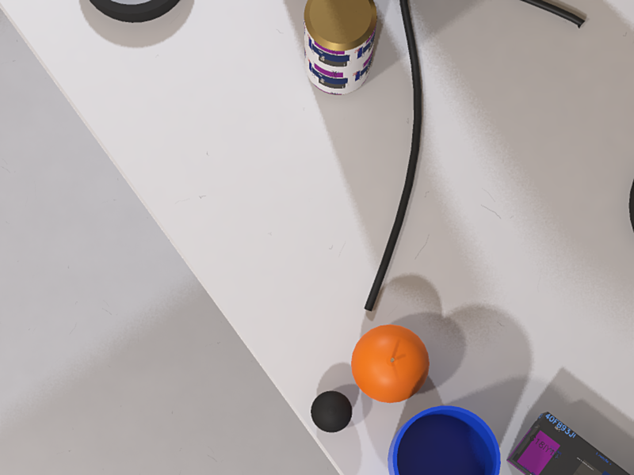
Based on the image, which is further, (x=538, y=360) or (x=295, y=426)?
(x=295, y=426)

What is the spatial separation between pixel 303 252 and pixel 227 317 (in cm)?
7.9

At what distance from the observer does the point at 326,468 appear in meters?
1.782

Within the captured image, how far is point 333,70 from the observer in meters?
1.158

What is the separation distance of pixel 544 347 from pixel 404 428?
154 millimetres

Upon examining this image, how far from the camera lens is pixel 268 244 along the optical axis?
121.4 centimetres

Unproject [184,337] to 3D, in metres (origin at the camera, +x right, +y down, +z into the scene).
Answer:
(-0.157, 0.118, 1.807)

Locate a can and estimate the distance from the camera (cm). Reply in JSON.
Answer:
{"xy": [339, 43], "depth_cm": 110.2}

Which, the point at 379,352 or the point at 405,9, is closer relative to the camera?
the point at 379,352

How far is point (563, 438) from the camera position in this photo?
115.3 centimetres

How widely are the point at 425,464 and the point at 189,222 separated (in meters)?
0.266

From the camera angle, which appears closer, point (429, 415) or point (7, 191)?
point (429, 415)

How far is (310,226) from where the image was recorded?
1.216 m

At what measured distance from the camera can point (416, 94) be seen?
4.027 ft

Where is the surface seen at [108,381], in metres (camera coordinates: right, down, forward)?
(-0.245, 0.170, 1.798)

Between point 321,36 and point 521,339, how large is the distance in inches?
11.49

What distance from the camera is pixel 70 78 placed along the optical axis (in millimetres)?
1236

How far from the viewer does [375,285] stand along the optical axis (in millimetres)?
1202
